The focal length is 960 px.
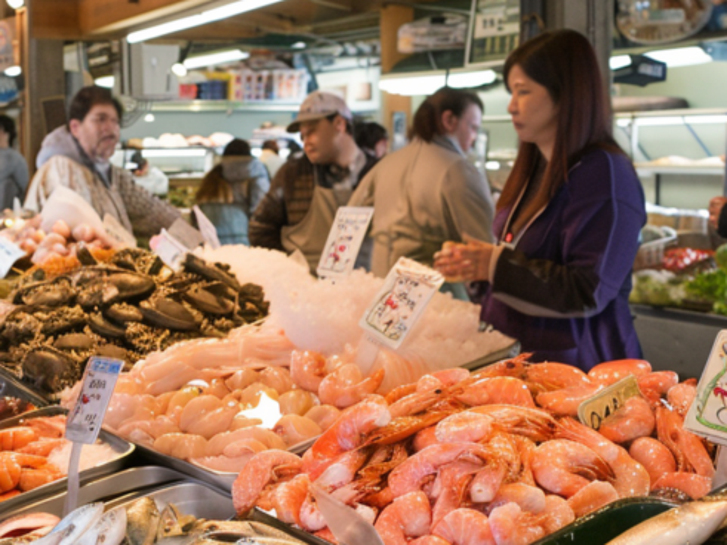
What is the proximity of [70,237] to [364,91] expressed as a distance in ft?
38.9

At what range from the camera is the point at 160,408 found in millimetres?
2624

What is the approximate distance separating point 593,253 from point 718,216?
49.4 inches

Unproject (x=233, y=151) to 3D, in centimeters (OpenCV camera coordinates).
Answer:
(-111, -103, 810)

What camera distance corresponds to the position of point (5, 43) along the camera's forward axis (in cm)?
1059

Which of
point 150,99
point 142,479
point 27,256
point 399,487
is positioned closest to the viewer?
point 399,487

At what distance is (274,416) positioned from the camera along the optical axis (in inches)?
104

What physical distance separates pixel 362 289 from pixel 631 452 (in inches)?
49.6

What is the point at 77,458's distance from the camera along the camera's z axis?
1.99m

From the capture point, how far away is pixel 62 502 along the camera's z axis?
217 cm

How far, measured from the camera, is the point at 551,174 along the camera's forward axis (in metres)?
3.27

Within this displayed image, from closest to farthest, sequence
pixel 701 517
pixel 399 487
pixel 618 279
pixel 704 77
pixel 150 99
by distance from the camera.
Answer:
1. pixel 701 517
2. pixel 399 487
3. pixel 618 279
4. pixel 150 99
5. pixel 704 77

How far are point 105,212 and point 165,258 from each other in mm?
1831

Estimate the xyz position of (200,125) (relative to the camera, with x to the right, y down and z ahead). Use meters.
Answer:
(-2.85, -2.59, 16.61)

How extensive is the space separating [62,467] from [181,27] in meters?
6.69

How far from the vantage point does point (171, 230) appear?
432 cm

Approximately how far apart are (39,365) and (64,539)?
1335mm

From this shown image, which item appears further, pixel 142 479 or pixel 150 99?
pixel 150 99

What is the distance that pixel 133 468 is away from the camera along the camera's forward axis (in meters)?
2.29

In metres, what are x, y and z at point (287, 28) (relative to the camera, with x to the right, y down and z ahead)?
(-1.00, -3.19, 12.54)

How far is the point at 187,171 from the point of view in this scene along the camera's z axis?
15375 millimetres

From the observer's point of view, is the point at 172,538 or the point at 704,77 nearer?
the point at 172,538

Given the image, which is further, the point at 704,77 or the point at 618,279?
the point at 704,77
